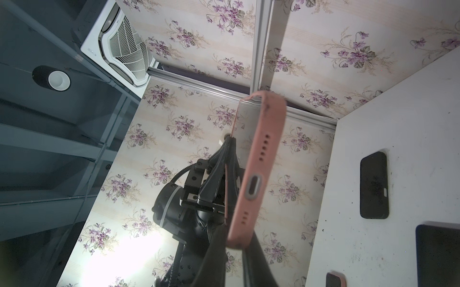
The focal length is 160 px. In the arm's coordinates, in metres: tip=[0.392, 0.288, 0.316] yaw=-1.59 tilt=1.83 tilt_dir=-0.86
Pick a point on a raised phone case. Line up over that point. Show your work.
Raised phone case: pixel (259, 162)
Spot straight below the gripper: right of the picture
Gap right in the picture ≈ 0.030 m (measured parallel to the ground, though from here the point appears left of the landing spot)
Gap up in the picture ≈ -0.044 m
Picture right, in the arm's axes = (cos(yaw), sin(yaw)) = (cos(-1.59), sin(-1.59)) = (-0.019, -1.000)
Picture up, in the arm's axes = (-sin(yaw), cos(yaw)) = (1.000, -0.019)
Move = gap right · picture right + gap up · picture up = 0.030 · (-0.019, -1.000) + (-0.044) · (1.000, -0.019) = (-0.045, -0.029) m
Target = tip + move = (0.392, 0.288) + (-0.045, -0.029) = (0.347, 0.259) m
Distance to move = √((-0.045)² + (-0.029)²) = 0.054 m
Already lined up (within 0.02 m)? 0.054 ≥ 0.02, so no
